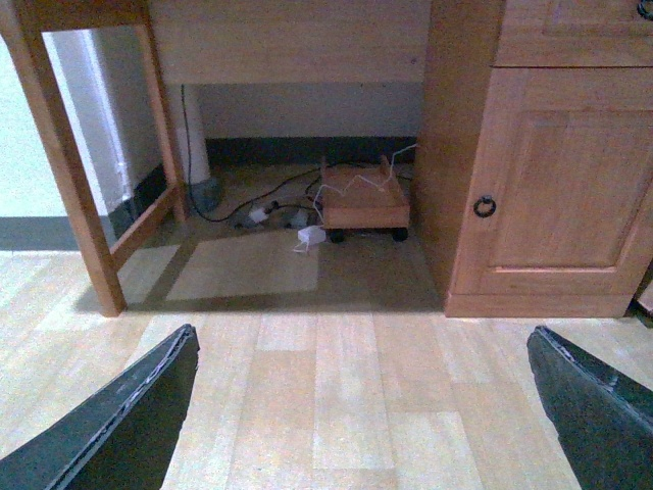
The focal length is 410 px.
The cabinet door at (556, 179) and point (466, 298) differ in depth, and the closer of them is the cabinet door at (556, 179).
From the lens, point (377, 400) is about 0.741m away.
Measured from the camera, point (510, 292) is 0.894m away.
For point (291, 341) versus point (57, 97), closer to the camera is point (57, 97).
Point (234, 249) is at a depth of 1.195m.
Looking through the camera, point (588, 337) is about 0.848m away.
